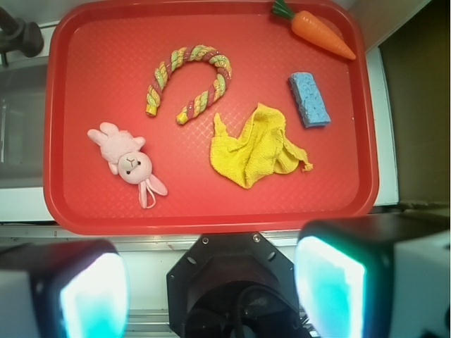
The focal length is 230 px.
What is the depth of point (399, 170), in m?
0.292
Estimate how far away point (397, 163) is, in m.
0.295
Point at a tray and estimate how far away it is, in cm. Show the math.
Pixel: (63, 105)
Opposite edges: (45, 117), (372, 117)
Size in the image = 372 - 45 = 327 px
Actual size: about 40.5 cm
Distance from the camera = focal length * actual size / size in the image = 230 * 40.5 / 327 = 28.5 cm
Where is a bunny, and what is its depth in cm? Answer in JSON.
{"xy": [127, 161], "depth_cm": 24.9}
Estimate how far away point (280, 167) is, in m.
0.279
